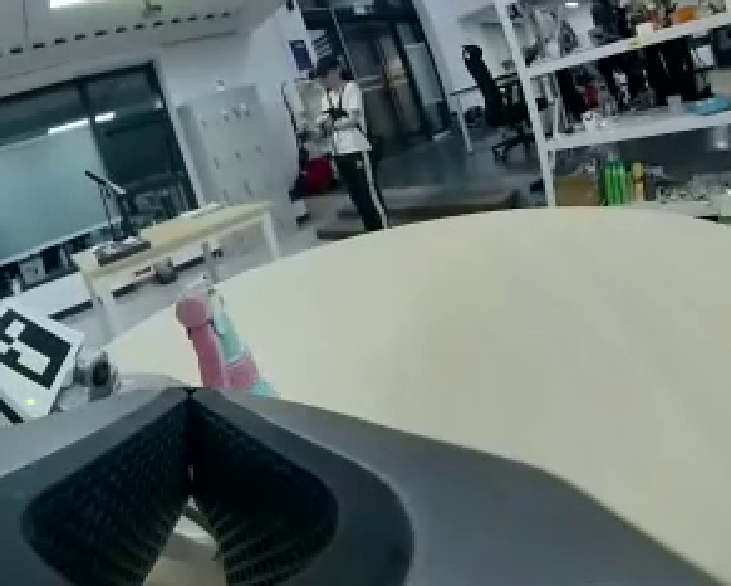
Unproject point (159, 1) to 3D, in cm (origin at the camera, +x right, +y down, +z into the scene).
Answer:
(-180.2, -288.7, 265.7)

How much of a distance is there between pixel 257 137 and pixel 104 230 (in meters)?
2.120

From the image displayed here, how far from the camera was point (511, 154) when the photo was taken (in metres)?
3.887

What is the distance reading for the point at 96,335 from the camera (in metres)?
2.717

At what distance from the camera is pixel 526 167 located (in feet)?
10.906

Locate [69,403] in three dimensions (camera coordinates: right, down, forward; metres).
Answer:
(-0.165, 0.077, 0.181)

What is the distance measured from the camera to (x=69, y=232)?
126.54 inches

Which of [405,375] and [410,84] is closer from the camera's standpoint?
[405,375]

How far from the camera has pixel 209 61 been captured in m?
3.810

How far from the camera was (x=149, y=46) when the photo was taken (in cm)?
321.0

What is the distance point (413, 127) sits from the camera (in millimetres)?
5853

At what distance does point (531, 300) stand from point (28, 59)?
176.96 inches

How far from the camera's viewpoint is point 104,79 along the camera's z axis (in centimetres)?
311.9

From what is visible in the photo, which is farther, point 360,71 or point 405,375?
point 360,71

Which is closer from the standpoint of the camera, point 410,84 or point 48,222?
point 48,222

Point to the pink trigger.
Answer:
(209, 345)

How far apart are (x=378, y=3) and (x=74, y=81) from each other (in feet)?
15.823

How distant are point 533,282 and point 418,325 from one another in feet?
0.561
